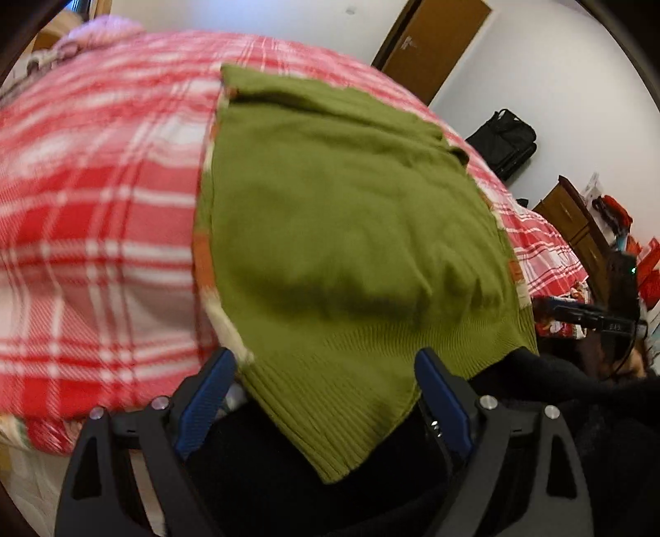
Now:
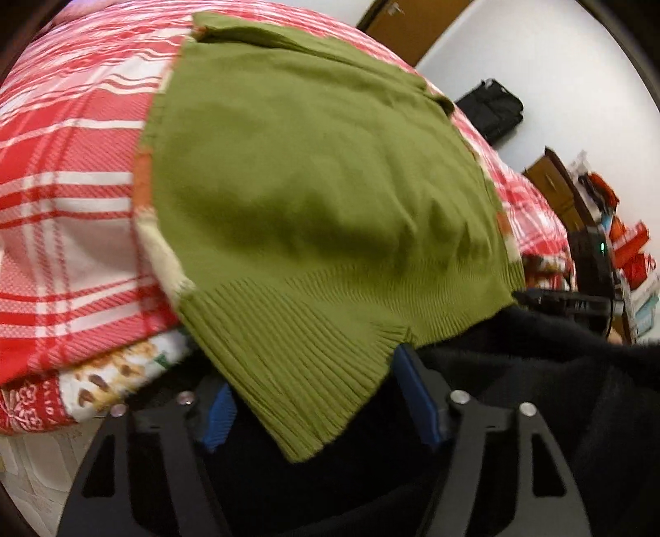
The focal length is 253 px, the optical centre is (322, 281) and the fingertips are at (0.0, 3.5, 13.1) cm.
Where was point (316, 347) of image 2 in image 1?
[347, 398]
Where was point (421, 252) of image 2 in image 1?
[437, 311]
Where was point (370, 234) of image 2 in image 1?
[391, 299]
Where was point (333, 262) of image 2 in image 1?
[360, 324]
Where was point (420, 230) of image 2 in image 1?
[435, 292]
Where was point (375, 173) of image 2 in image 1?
[396, 241]
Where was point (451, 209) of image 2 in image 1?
[464, 268]
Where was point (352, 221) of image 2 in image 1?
[376, 291]
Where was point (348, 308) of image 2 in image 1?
[374, 362]
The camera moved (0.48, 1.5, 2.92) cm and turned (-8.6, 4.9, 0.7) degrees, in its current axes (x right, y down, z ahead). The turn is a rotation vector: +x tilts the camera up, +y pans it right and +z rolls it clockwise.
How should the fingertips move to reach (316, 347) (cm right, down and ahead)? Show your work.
Same point in image 1: (347, 398)
Lens distortion: small
With the camera's turn undone = (347, 398) rotated by (8.6, -4.9, -0.7) degrees = (326, 354)
Shift in x = 326 - 316 = 10 px
Pixels from centre = 326 - 322 = 4 px
Depth = (focal length * move right - pixels from centre * move ahead) / shift = (253 * 0.48 - 4 * 2.92) / 10 = (121.44 - 11.68) / 10 = 109.76 / 10 = 11.0 cm
Right of the camera = (x - centre x) * depth / focal length = (316 - 322) * 11.0 / 253 = -0.3 cm
Down from the camera = (y - centre y) * depth / focal length = (347 - 281) * 11.0 / 253 = 2.9 cm
Offset = (right, down, depth) - fingertips = (-0.3, 2.9, 11.0) - (0.0, 3.5, 13.1) = (-0.3, -0.6, -2.1) cm
Between the fingers? maybe
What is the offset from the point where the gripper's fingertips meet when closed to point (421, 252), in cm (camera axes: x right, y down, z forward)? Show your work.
Same point in image 1: (437, 311)
Lens distortion: too large to triangulate
Estimated depth: about 17.8 cm
Right of the camera: about 7.4 cm
Down from the camera: about -2.2 cm
Offset = (right, down, depth) - fingertips = (7.4, -2.2, 17.8) - (0.0, 3.5, 13.1) = (7.4, -5.7, 4.7) cm
Between the fingers? no
